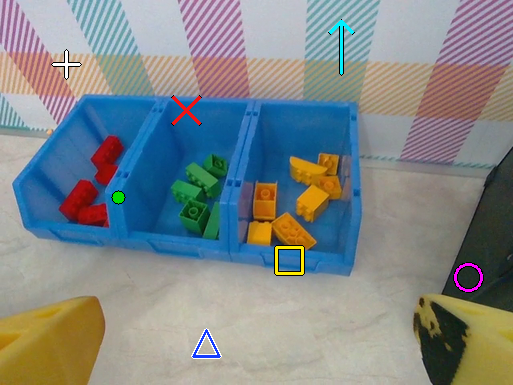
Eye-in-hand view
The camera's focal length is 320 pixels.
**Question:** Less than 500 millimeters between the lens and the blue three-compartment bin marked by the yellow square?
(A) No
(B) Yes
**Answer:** B

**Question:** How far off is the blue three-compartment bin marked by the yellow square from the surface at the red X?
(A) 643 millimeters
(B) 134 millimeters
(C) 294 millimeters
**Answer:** C

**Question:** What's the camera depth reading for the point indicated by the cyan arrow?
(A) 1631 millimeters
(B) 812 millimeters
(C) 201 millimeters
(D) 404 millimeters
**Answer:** D

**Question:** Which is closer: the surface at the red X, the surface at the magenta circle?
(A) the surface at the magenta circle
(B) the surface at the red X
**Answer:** A

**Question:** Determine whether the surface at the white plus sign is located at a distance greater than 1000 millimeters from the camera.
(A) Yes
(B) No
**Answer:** B

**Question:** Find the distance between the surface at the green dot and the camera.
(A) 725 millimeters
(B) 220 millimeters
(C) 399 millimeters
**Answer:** C

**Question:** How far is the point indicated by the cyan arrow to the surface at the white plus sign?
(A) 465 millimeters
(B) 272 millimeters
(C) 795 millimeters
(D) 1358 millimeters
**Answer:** A

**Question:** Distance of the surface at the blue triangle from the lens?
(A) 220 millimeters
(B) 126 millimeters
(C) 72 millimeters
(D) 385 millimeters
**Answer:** D

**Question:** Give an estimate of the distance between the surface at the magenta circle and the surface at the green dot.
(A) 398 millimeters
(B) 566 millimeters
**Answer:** A

